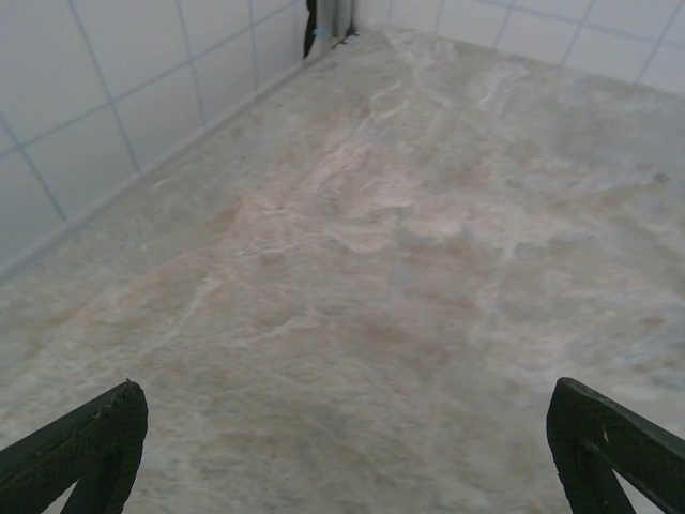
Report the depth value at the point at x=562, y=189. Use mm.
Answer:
292 mm
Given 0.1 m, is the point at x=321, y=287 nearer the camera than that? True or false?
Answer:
false
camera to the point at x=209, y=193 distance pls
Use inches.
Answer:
10.8 in
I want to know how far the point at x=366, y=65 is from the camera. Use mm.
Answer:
410 mm
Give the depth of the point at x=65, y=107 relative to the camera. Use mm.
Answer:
269 mm
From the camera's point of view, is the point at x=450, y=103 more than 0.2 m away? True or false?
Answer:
true
